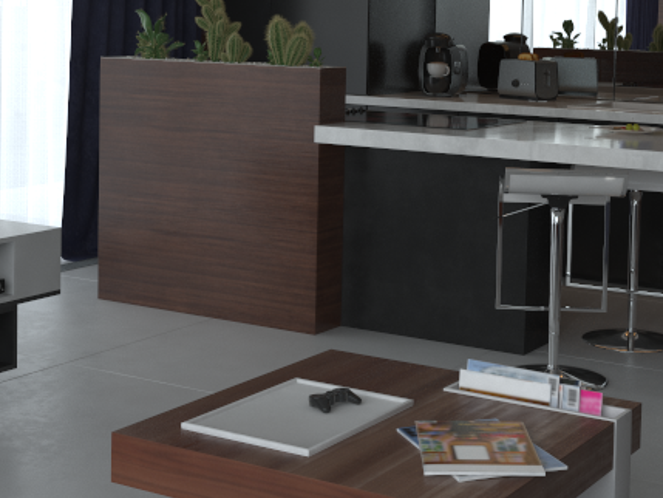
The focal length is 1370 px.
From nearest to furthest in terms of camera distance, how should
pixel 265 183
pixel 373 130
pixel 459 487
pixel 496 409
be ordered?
pixel 459 487, pixel 496 409, pixel 373 130, pixel 265 183

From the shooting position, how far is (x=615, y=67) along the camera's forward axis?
6.51m

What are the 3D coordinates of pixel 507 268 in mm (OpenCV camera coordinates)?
(610, 65, 4742)

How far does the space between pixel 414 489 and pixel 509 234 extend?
2.36 metres

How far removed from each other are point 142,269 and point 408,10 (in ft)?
7.14

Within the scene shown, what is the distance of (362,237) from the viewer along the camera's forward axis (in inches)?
198

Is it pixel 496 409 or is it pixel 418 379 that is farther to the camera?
pixel 418 379

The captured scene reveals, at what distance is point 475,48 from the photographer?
6902 mm

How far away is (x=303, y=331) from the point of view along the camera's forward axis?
502 cm

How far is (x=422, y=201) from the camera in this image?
488 cm

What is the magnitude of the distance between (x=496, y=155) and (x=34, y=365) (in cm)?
165

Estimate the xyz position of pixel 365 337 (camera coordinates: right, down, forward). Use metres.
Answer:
(0.12, 0.31, 4.97)

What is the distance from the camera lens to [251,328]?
5086 mm

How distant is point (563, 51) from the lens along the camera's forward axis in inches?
262

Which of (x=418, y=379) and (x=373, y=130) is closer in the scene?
(x=418, y=379)

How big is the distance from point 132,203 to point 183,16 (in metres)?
1.73

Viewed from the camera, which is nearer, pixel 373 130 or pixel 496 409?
pixel 496 409

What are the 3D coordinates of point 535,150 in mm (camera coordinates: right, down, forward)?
(661, -317, 4396)

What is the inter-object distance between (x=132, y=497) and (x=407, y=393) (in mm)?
776

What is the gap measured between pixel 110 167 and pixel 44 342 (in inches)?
34.3

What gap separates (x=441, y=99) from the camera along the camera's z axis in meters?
6.36

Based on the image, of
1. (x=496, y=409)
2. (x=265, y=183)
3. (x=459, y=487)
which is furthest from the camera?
(x=265, y=183)

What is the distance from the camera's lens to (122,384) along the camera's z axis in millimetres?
4339
